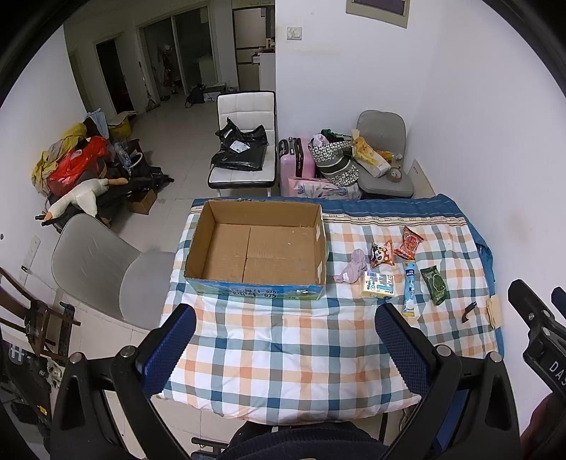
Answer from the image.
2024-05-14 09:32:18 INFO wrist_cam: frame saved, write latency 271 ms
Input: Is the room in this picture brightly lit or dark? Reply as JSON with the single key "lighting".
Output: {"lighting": "bright"}
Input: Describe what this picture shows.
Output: A pair of black robot arms reach over a table with a checked cloth, where an open cardboard box sits beside several small packets and other items, in a cluttered white-walled room.
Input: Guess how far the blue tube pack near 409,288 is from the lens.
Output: 21.3in
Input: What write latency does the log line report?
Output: The log line reports a write latency of 271 ms.
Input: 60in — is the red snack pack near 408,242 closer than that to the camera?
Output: yes
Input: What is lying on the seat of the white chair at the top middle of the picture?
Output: A shiny black plastic bag is lying on it.
